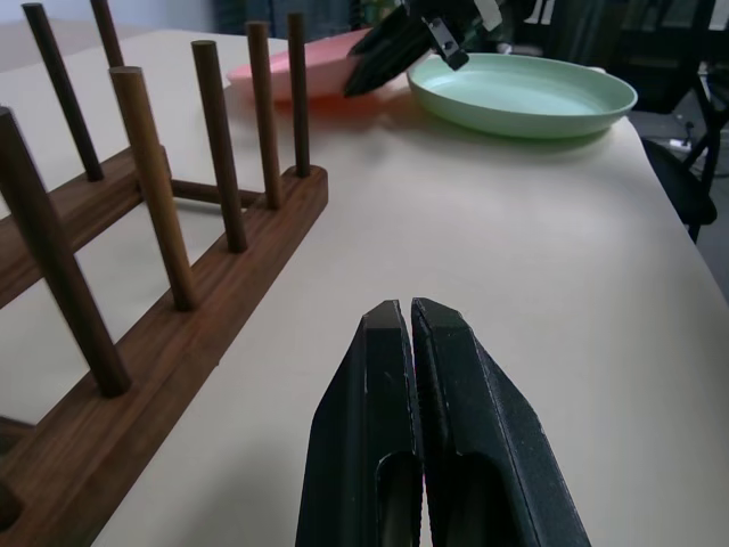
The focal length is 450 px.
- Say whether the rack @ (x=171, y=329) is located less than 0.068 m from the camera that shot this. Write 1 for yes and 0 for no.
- 0
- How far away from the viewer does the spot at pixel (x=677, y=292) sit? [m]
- About 0.206 m.
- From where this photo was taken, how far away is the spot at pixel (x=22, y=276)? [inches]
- About 7.8 in.
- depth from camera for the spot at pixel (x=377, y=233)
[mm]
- About 239 mm.
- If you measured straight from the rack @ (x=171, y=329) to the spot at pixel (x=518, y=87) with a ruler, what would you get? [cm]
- About 42.6 cm.
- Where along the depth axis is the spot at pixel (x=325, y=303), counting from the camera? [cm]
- About 19.4 cm.
